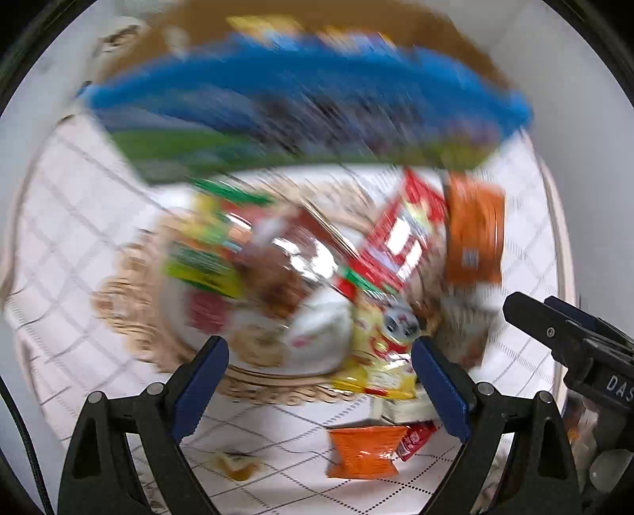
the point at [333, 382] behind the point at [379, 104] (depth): 8.9cm
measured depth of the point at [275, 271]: 18.9cm
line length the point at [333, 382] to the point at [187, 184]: 21.5cm
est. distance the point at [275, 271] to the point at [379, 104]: 14.0cm
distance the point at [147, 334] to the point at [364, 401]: 21.3cm
